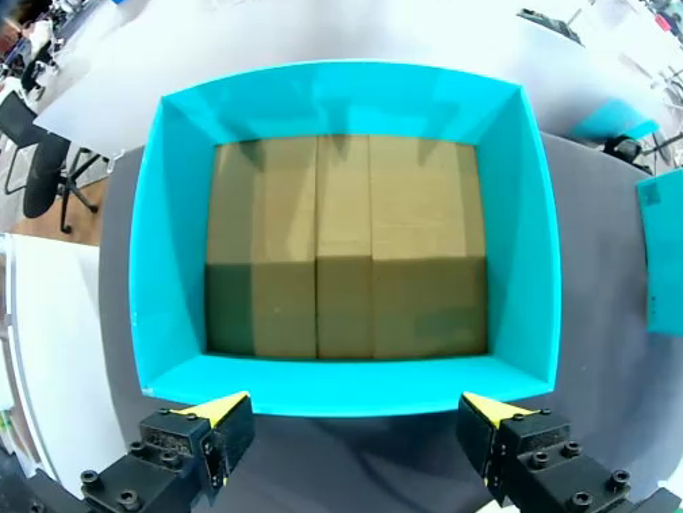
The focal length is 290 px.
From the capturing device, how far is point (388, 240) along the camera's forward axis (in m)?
0.334

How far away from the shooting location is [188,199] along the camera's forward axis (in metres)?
0.300

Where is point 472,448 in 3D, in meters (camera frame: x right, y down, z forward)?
(0.047, 0.068, 0.078)

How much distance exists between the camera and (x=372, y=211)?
0.339 m

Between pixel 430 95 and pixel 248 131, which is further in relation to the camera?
pixel 248 131

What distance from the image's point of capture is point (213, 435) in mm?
67

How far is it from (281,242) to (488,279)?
0.842 feet

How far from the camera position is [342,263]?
0.334m

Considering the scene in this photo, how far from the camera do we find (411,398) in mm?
198

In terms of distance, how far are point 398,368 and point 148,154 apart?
1.104 feet

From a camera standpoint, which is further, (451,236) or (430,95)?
(451,236)

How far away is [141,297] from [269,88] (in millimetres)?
237

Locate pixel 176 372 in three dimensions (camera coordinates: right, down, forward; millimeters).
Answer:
(-170, 112, 238)

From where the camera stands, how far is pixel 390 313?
0.325m

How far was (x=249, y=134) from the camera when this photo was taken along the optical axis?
34.3cm

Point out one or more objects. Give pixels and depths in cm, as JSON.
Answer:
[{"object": "box", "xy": [528, 229], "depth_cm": 23.3}]

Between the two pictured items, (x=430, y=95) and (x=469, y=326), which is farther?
(x=469, y=326)

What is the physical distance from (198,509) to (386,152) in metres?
0.646
